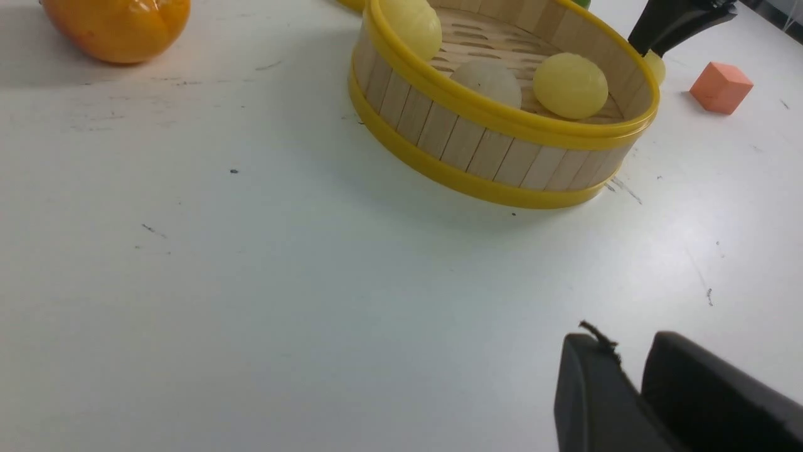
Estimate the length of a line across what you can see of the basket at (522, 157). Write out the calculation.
Physical size ≈ 21.4 cm
Opposite edges: (354, 104), (657, 104)
Apparent size = 657 − 354 = 303 px
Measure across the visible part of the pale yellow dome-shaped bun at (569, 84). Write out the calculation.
Physical size ≈ 5.4 cm
Opposite edges: (540, 65), (601, 106)
Apparent size = √((601 − 540)² + (106 − 65)²) = 73 px
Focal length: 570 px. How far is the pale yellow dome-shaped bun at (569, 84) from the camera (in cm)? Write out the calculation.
Distance = focal length × physical size / apparent size = 570 × 5.4 / 73 = 42.2 cm
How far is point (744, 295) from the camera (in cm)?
38.6
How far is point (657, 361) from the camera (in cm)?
10.6
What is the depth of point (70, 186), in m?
0.290
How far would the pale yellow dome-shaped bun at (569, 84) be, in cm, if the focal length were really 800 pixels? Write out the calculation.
Distance = focal length × physical size / apparent size = 800 × 5.4 / 73 = 59.2 cm
